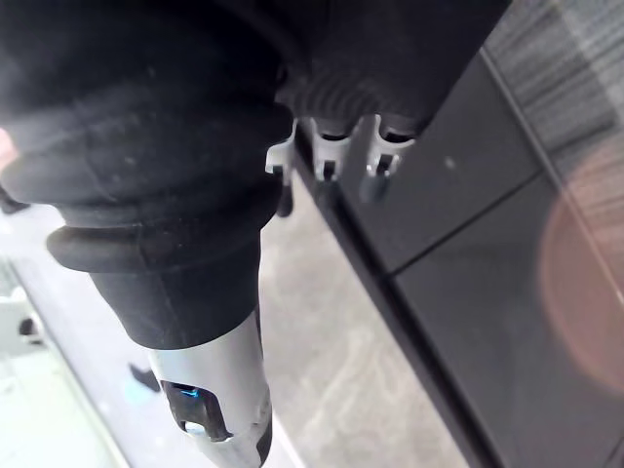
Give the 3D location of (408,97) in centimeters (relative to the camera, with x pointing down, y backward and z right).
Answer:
(-4.3, -8.5, 3.0)

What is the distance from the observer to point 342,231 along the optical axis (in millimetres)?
334

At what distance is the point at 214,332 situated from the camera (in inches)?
2.59

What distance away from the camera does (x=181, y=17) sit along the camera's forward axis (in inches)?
1.54

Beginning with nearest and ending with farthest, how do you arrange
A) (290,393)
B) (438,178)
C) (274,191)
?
(274,191)
(290,393)
(438,178)

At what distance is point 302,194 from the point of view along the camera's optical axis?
327 millimetres

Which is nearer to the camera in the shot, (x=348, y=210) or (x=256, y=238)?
(x=256, y=238)

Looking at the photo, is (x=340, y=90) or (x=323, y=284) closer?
(x=340, y=90)

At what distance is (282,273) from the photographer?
0.303 m

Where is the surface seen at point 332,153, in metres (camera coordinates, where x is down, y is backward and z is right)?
(-0.048, -0.152, 0.015)

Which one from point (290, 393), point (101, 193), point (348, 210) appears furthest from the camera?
point (348, 210)

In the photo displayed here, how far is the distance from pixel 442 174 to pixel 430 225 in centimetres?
7.8

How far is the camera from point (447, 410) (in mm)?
331

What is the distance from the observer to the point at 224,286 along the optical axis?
63 mm

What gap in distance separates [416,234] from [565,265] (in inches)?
10.33

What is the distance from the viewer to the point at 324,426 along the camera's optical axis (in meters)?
0.289

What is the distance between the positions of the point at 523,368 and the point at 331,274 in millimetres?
287

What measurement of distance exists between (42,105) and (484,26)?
0.084 meters

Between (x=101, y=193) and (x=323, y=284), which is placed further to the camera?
(x=323, y=284)

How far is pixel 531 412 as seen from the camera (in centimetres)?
36.8

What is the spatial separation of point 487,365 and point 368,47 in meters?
0.409

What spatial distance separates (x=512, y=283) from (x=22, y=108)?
1.594 feet

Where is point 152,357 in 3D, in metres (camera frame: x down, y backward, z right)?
(0.025, -0.067, -0.035)
